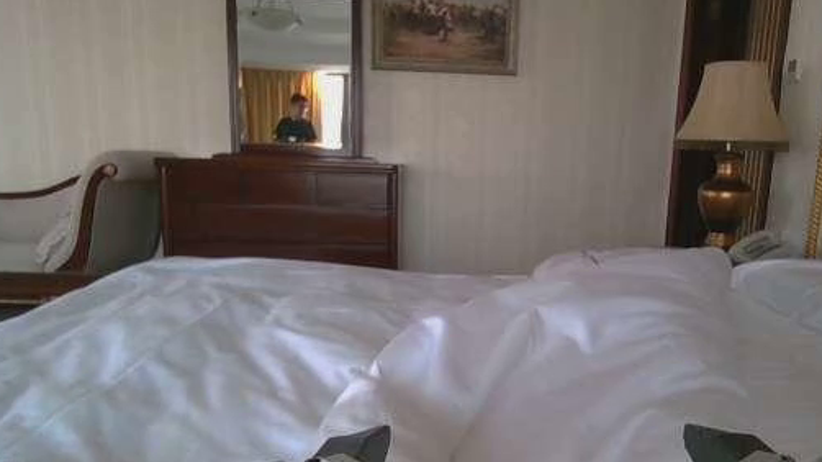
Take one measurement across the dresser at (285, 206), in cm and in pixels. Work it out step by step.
Real size ~ 113.4 cm
Endpoints: (162, 199), (397, 213)
Size in pixels = sqrt((397 - 162)**2 + (213 - 199)**2) = 235 px
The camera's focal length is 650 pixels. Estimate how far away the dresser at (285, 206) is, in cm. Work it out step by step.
Depth = focal length * real size / size in pixels = 650 * 113.4 / 235 = 313.7 cm
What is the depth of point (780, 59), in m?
2.536
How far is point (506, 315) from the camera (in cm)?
67.4
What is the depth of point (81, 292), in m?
1.405
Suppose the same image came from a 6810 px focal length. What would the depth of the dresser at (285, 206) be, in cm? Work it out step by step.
Depth = focal length * real size / size in pixels = 6810 * 113.4 / 235 = 3286.2 cm
